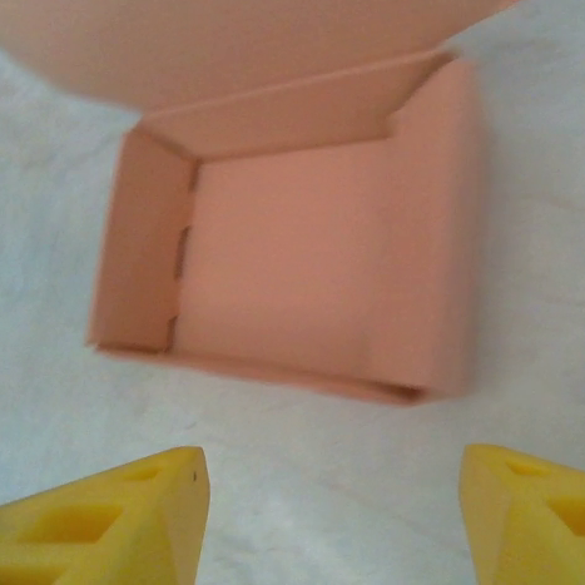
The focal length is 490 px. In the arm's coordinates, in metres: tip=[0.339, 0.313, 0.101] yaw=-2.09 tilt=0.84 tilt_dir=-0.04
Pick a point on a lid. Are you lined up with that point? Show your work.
Lid: pixel (139, 45)
Where the gripper would land if lowered straight down: (450, 447)
Offset right in the image ≈ -0.077 m
Offset up in the image ≈ 0.137 m
Image right, in the arm's axes = (cos(yaw), sin(yaw)) = (cos(-2.09), sin(-2.09)) = (-0.496, -0.868)
Image up, in the arm's axes = (-sin(yaw), cos(yaw)) = (0.868, -0.496)
Move = offset right * image right + offset up * image up = -0.077 * (-0.496, -0.868) + 0.137 * (0.868, -0.496) = (0.157, -0.001) m
Goal = tip + move = (0.339, 0.313) + (0.157, -0.001) = (0.496, 0.312) m
Distance to move = sqrt(0.157^2 + (-0.001)^2) = 0.157 m
Lined up (within 0.02 m)? 0.157 >= 0.02, so no
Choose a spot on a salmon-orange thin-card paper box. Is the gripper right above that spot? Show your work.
Salmon-orange thin-card paper box: pixel (293, 228)
Where the gripper would land if lowered straight down: (450, 447)
Offset right in the image ≈ -0.062 m
Offset up in the image ≈ 0.092 m
Image right, in the arm's axes = (cos(yaw), sin(yaw)) = (cos(-2.09), sin(-2.09)) = (-0.496, -0.868)
Image up, in the arm's axes = (-sin(yaw), cos(yaw)) = (0.868, -0.496)
Move = offset right * image right + offset up * image up = -0.062 * (-0.496, -0.868) + 0.092 * (0.868, -0.496) = (0.111, 0.008) m
Goal = tip + move = (0.339, 0.313) + (0.111, 0.008) = (0.450, 0.321) m
Distance to move = sqrt(0.111^2 + 0.008^2) = 0.111 m
Lined up (within 0.02 m)? 0.111 >= 0.02, so no
